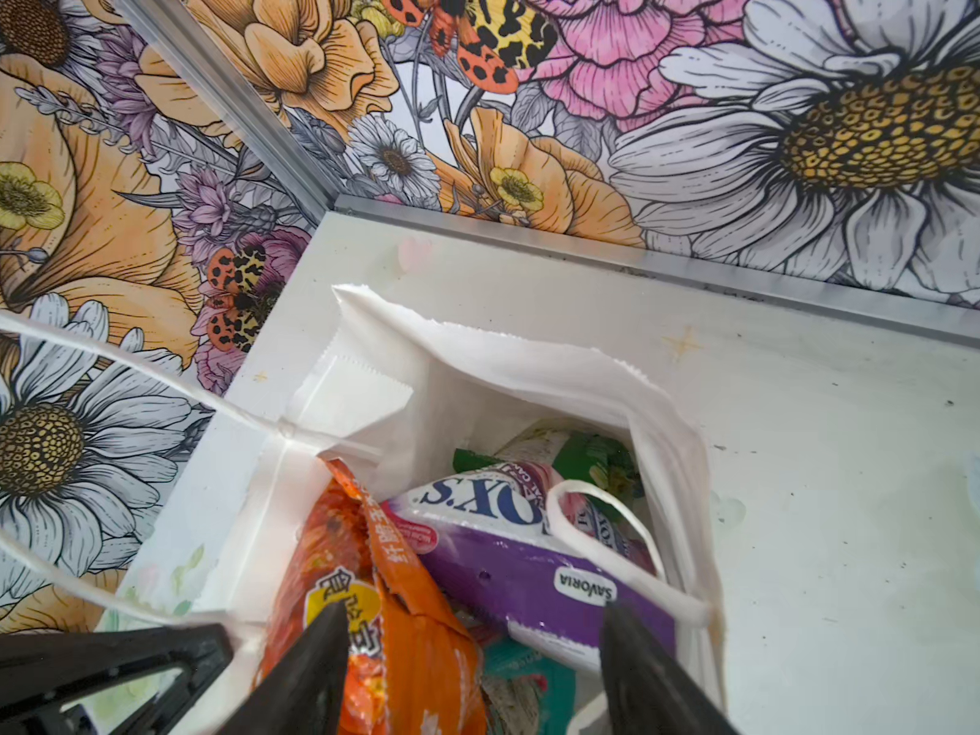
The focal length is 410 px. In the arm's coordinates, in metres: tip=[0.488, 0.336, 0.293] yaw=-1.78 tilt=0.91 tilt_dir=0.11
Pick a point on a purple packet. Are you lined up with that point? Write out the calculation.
Purple packet: pixel (470, 522)
Where the gripper would land if lowered straight down: (540, 602)
Offset right in the picture ≈ -0.025 m
Offset up in the picture ≈ 0.027 m
Picture right, in the arm's axes = (cos(yaw), sin(yaw)) = (cos(-1.78), sin(-1.78)) = (-0.208, -0.978)
Picture up, in the arm's axes = (-sin(yaw), cos(yaw)) = (0.978, -0.208)
Move = offset right × picture right + offset up × picture up = -0.025 × (-0.208, -0.978) + 0.027 × (0.978, -0.208) = (0.032, 0.019) m
New position = tip + move = (0.488, 0.336) + (0.032, 0.019) = (0.520, 0.355) m
Length of the move = √(0.032² + 0.019²) = 0.037 m
Lined up (within 0.02 m)? 0.037 ≥ 0.02, so no
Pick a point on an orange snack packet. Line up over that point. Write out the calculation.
Orange snack packet: pixel (413, 664)
Where the gripper would land if lowered straight down: (540, 602)
Offset right in the picture ≈ -0.030 m
Offset up in the picture ≈ -0.014 m
Picture right, in the arm's axes = (cos(yaw), sin(yaw)) = (cos(-1.78), sin(-1.78)) = (-0.208, -0.978)
Picture up, in the arm's axes = (-sin(yaw), cos(yaw)) = (0.978, -0.208)
Move = offset right × picture right + offset up × picture up = -0.030 × (-0.208, -0.978) + (-0.014) × (0.978, -0.208) = (-0.007, 0.032) m
New position = tip + move = (0.488, 0.336) + (-0.007, 0.032) = (0.481, 0.368) m
Length of the move = √((-0.007)² + 0.032²) = 0.033 m
Already lined up (within 0.02 m)? 0.033 ≥ 0.02, so no
